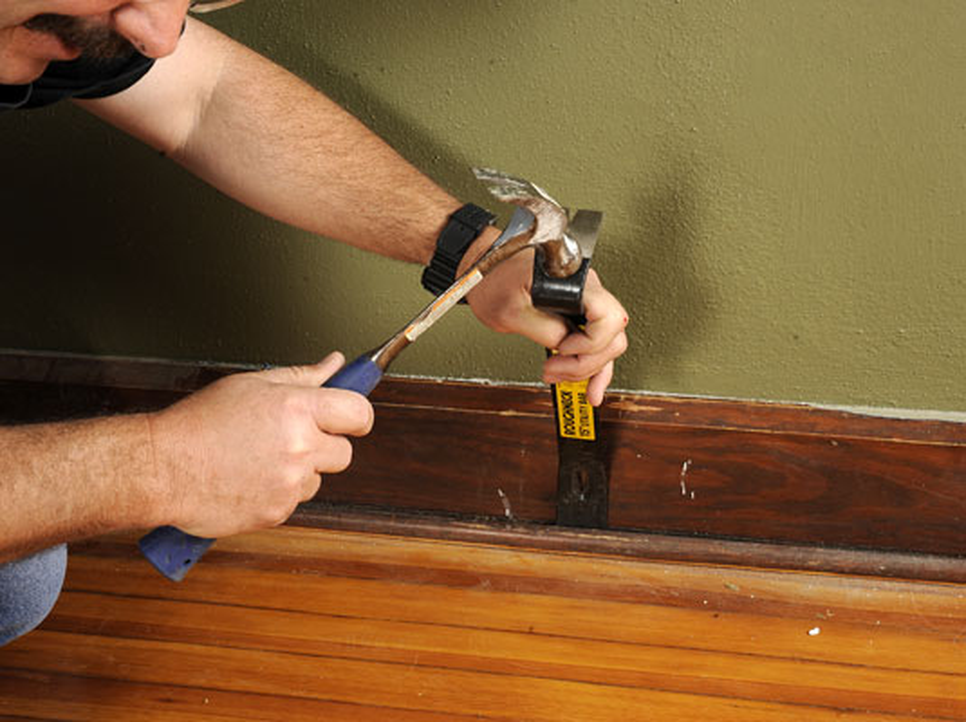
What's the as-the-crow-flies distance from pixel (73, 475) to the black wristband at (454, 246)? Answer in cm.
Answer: approximately 31.6 centimeters
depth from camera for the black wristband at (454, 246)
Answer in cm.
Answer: approximately 104.5 centimeters
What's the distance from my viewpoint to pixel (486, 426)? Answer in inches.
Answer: approximately 49.5 inches
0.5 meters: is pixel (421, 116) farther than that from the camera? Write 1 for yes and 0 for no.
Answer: 1
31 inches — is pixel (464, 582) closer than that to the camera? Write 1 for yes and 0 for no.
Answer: 0
